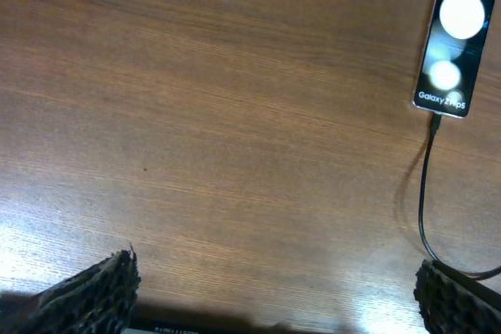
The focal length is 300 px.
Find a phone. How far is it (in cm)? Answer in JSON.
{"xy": [461, 17], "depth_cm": 35.5}
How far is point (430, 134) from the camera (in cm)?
36.0
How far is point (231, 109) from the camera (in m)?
0.335
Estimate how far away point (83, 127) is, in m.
0.320
